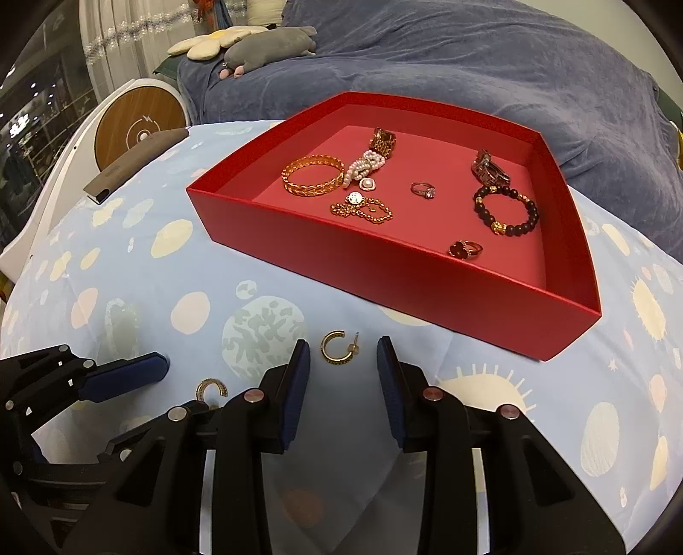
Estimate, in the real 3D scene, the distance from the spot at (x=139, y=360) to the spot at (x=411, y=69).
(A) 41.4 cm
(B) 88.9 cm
(B) 88.9 cm
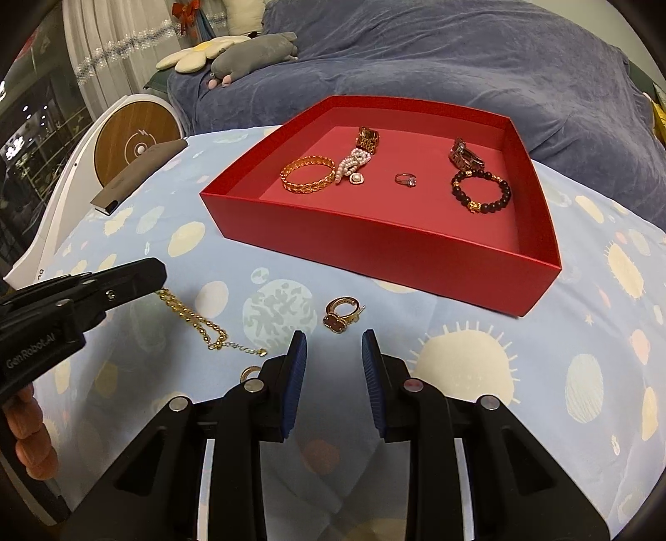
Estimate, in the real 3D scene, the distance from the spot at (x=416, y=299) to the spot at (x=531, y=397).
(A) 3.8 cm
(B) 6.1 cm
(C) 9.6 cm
(C) 9.6 cm
